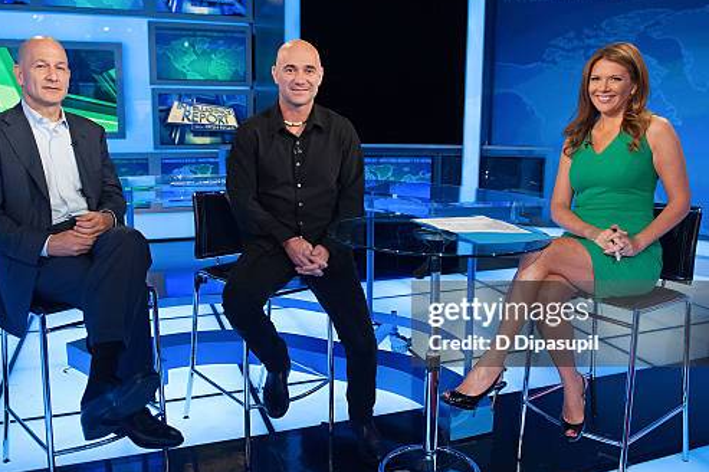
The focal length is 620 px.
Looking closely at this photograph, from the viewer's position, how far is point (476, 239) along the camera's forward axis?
172 centimetres

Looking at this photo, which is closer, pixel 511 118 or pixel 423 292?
pixel 423 292

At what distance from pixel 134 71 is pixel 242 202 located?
3.89 m

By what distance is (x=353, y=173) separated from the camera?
225cm

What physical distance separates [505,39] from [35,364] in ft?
16.2

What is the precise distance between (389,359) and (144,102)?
12.9ft

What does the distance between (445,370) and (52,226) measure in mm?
1565

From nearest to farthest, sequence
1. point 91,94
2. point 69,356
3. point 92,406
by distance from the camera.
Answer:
point 92,406, point 69,356, point 91,94

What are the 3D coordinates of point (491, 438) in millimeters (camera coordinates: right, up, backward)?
(495, -734, -2273)

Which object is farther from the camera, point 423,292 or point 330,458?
point 423,292

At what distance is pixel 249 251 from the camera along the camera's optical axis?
84.4 inches

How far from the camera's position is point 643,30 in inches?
214

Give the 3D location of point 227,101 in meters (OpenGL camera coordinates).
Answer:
(-1.19, 1.26, -5.72)

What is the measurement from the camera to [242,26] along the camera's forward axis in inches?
222

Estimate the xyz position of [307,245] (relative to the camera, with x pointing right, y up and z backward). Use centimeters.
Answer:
(-16, -3, -205)

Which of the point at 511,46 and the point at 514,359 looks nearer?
the point at 514,359

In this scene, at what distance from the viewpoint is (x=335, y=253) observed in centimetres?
210

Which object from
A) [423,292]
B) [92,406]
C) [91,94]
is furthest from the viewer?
[91,94]

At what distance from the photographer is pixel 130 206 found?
306 cm

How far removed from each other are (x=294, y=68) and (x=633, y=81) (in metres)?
1.11

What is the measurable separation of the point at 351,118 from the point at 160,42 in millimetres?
1966

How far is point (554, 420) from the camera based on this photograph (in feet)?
6.80

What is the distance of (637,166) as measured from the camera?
2012mm
